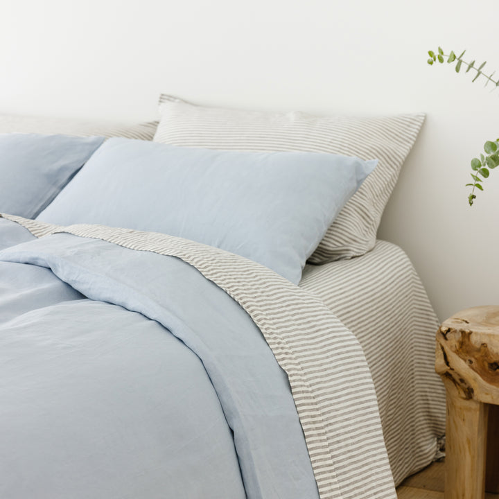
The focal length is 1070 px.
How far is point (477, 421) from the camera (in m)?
2.320
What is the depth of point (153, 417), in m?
1.769
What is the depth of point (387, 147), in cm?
274.4
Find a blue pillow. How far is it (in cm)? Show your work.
Pixel: (215, 197)
Opposite edges: (66, 188), (343, 202)
Span in the image = √((343 - 66)² + (202 - 188)²) = 277 px
Actual span ≈ 64.4 cm
Distance from the camera = focal length · actual span / span in the image = 1070 · 64.4 / 277 = 248.8 cm
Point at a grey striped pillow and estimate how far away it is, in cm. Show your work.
Pixel: (308, 138)
Opposite edges: (160, 104), (393, 184)
Span in the image = √((393 - 160)² + (184 - 104)²) = 246 px
Actual span ≈ 63.6 cm
Distance from the camera = focal length · actual span / span in the image = 1070 · 63.6 / 246 = 276.6 cm
